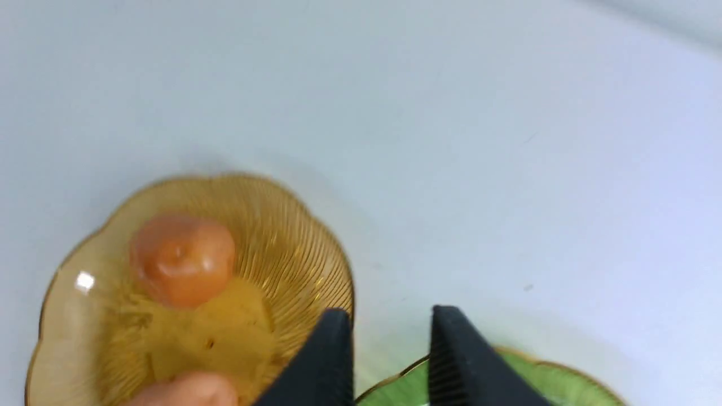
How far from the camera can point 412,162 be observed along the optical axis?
35.4 centimetres

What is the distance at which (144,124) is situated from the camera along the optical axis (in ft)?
1.280

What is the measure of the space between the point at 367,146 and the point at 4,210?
0.288 meters

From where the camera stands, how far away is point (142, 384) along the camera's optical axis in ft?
1.139

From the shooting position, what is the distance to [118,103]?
0.397m

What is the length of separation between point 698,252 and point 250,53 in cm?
33.3

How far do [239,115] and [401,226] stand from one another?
0.146 meters

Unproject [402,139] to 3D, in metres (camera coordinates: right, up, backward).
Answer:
(0.021, 0.051, -0.357)

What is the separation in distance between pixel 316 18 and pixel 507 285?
0.233 meters

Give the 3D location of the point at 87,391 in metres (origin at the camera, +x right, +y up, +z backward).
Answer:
(-0.186, -0.117, -0.336)

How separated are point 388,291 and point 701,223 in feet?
0.661

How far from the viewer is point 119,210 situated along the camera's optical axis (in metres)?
0.367

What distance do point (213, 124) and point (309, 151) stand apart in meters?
0.077

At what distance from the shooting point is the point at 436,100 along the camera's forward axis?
14.02 inches

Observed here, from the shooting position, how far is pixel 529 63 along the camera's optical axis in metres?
0.349

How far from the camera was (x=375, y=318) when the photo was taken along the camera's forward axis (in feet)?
1.108

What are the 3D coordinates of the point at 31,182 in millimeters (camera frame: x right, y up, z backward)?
(-263, 23, -398)

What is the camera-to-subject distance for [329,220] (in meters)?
0.354
